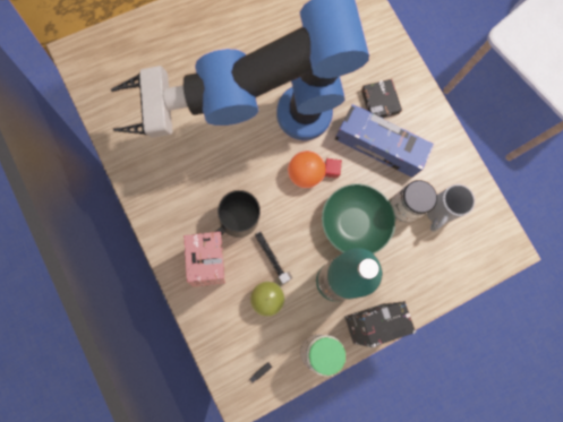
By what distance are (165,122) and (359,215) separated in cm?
48.9

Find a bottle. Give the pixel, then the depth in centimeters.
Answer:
(350,276), 95.4 centimeters

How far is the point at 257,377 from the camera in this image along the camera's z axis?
1162 mm

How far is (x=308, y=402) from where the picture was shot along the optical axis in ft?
6.703

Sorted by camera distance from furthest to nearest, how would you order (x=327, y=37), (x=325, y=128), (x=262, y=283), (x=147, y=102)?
1. (x=325, y=128)
2. (x=262, y=283)
3. (x=147, y=102)
4. (x=327, y=37)

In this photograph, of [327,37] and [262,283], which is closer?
[327,37]

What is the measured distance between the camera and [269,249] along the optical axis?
1202 millimetres

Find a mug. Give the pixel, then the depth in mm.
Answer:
[454,201], 1257 mm

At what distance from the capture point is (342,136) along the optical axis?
1243 mm

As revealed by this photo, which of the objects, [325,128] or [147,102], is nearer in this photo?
[147,102]

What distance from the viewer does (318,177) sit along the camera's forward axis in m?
1.199

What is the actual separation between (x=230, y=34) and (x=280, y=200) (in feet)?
1.381

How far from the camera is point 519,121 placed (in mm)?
2329

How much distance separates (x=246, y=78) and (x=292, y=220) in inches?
15.29

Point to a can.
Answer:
(414, 200)

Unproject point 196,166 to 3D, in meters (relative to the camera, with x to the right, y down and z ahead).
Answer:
(-0.191, -0.099, 1.245)

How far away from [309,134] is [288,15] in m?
0.319

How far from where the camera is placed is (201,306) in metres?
1.188

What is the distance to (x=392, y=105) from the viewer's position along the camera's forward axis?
1.282 m

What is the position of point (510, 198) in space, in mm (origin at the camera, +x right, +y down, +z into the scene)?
(933, -51, 2260)
